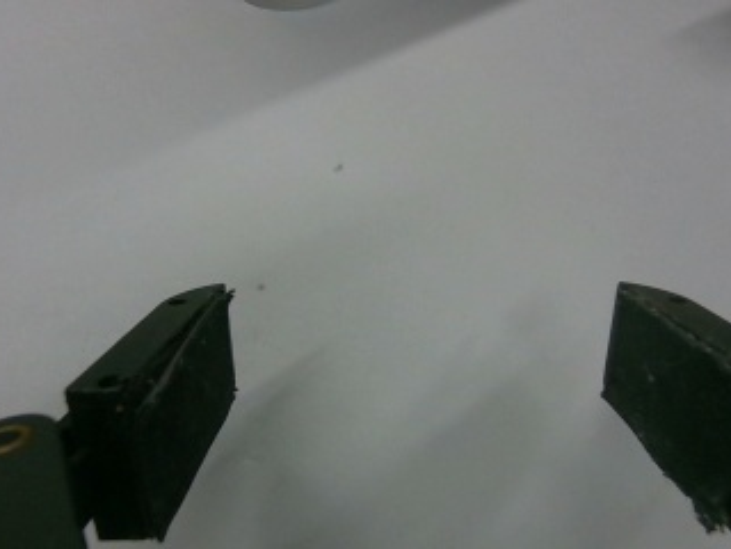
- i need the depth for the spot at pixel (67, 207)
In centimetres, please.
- Around 14.9 centimetres.
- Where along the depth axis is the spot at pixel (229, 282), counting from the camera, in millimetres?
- Depth: 137 millimetres.
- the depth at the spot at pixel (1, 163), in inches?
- 6.2 inches or so.
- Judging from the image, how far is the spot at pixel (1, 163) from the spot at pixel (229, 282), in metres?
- Just about 0.087 metres.
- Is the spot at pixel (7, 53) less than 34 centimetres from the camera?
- yes
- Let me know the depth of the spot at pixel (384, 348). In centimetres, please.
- It's about 12.7 centimetres away.
